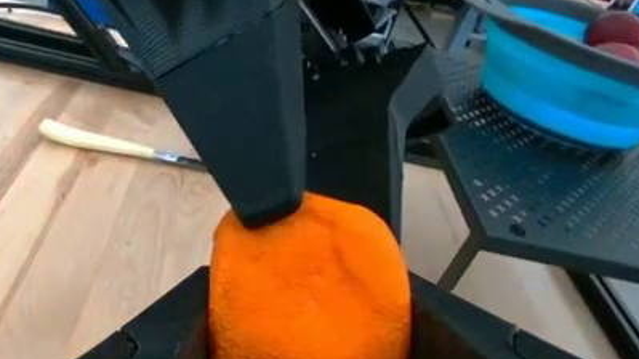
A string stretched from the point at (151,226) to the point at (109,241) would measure 39 mm.
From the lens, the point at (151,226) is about 416 mm away.
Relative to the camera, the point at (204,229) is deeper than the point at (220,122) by 339 mm.
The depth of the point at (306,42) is 165 mm.
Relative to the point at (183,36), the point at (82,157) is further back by 358 mm.
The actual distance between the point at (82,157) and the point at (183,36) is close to 408 mm.
